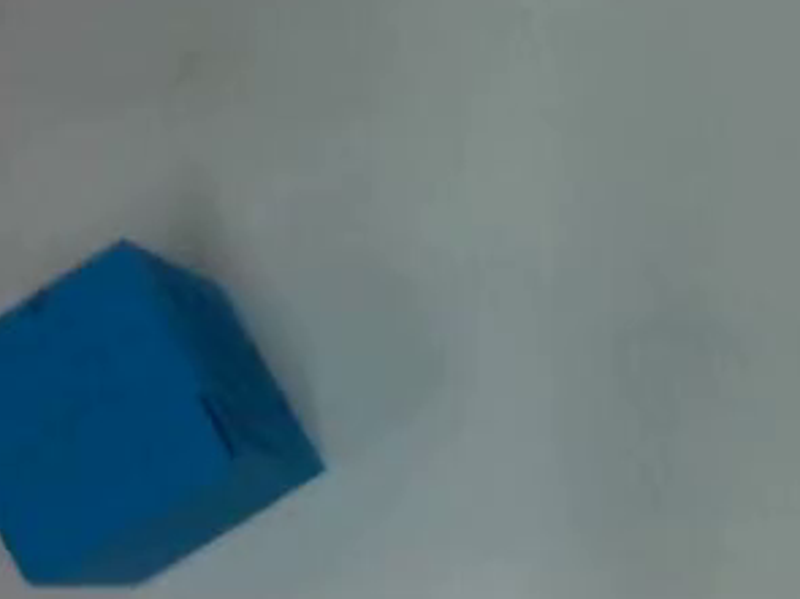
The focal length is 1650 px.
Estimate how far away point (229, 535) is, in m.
0.36
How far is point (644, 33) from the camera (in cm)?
35.8
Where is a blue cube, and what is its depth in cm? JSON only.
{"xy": [109, 416], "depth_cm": 31.5}
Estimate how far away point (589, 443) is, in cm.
35.1
